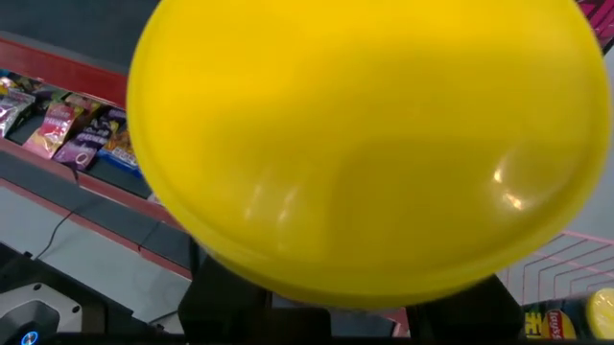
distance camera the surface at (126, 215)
46.6in.
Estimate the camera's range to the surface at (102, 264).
47.0in.
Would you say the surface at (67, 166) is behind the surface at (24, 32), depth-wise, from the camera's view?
Yes.
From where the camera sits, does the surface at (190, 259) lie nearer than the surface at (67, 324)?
No.
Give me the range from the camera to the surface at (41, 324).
14.0in.
